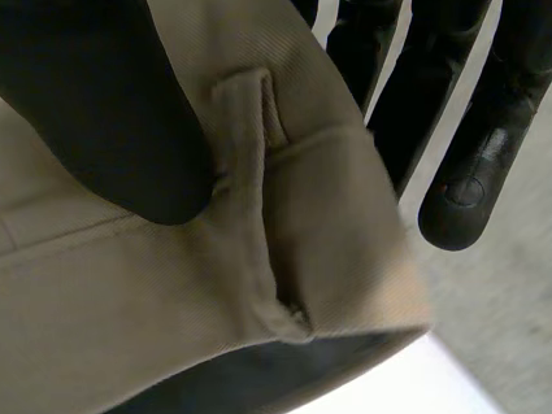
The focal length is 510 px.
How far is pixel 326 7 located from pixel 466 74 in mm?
211

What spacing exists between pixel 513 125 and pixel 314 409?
0.325m

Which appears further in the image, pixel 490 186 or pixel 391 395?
pixel 391 395

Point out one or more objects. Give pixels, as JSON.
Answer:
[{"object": "waistband", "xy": [144, 303]}]

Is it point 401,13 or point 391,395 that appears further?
point 401,13

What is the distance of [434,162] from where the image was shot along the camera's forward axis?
65.8cm

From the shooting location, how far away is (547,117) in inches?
23.36

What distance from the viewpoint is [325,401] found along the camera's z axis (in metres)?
0.405

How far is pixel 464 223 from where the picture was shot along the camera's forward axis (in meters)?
0.118

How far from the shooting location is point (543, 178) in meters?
0.600

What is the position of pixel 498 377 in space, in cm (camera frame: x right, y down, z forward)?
(28.9, 22.1, 64.1)

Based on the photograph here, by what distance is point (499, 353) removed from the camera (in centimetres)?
63.8

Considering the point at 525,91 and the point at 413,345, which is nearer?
the point at 525,91

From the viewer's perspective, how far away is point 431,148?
65.9 cm

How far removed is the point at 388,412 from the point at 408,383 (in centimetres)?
7.6

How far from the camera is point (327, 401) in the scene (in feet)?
1.339

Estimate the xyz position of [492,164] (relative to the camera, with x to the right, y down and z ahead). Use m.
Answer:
(0.050, -0.010, 0.118)

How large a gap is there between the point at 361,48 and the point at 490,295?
578 millimetres
